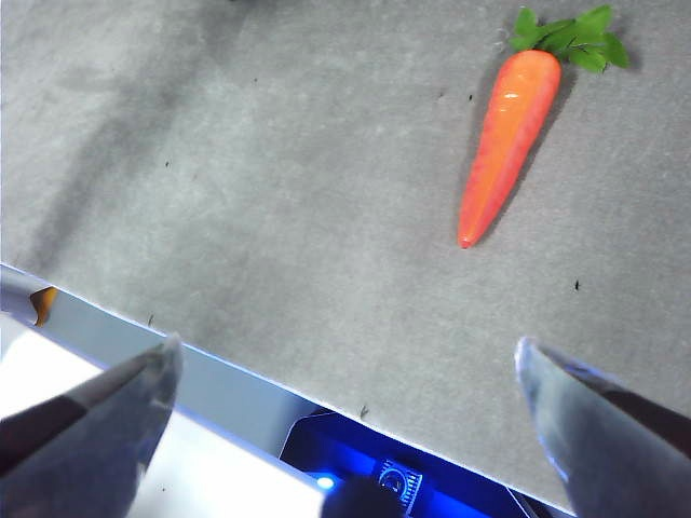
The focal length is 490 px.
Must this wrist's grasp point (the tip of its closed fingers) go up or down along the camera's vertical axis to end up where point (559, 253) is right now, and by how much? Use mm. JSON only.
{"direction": "up", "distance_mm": 29}

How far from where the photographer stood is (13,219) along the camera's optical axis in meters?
0.564

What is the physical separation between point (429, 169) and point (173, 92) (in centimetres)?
30.9

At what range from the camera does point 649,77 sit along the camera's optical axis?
32.9cm

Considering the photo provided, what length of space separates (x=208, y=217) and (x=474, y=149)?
0.241 meters

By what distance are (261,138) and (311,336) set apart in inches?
7.66

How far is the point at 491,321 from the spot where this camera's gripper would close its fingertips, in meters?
0.210

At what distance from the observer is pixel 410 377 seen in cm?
33.2

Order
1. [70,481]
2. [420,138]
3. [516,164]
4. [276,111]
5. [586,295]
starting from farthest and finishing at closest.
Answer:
[276,111] > [420,138] > [516,164] > [586,295] > [70,481]

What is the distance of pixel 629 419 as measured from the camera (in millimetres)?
91

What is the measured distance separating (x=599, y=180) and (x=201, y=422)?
13.51 inches

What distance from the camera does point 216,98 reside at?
0.490 m

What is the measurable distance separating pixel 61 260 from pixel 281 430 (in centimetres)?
77.6

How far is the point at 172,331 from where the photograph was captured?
1.387 ft

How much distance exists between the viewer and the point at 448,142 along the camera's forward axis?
37.4 centimetres

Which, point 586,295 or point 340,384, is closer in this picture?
point 586,295

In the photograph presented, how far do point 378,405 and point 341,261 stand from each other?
0.365ft

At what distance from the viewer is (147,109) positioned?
1.736ft

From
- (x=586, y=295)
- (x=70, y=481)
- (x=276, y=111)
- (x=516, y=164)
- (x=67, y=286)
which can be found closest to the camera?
(x=70, y=481)

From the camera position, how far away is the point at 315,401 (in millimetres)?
355

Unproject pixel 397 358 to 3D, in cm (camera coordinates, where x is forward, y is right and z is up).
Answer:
(33.9, 3.0, -7.1)

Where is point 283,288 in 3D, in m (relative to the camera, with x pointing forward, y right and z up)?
(0.393, -0.057, -0.025)

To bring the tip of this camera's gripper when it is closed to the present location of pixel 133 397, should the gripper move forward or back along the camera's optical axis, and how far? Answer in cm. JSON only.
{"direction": "back", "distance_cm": 3.0}

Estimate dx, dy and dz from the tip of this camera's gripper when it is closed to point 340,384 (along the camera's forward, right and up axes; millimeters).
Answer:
(216, -10, -66)

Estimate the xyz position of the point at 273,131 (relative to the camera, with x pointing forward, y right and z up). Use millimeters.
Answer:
(446, -74, 116)

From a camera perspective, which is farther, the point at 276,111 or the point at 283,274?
the point at 276,111

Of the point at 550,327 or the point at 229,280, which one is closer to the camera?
the point at 550,327
